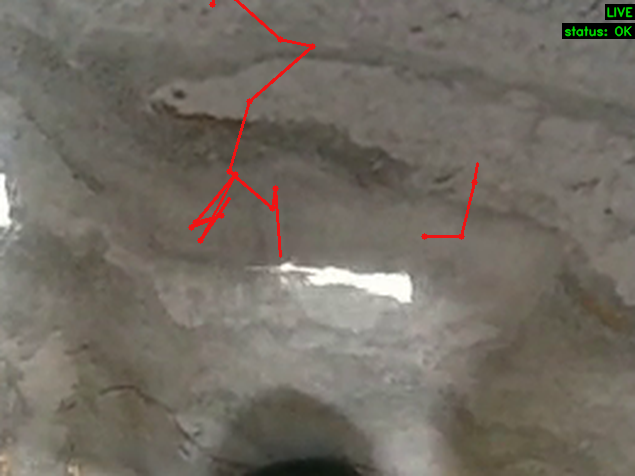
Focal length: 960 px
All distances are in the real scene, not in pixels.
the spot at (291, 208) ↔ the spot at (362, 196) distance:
6 millimetres
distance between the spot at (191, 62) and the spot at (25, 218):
22 millimetres
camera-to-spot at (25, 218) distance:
86 millimetres
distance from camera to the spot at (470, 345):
91 millimetres
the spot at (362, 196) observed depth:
83 millimetres
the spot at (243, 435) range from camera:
98 millimetres
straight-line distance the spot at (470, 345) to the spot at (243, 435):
25 millimetres
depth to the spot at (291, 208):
84 millimetres
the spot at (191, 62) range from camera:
77 millimetres
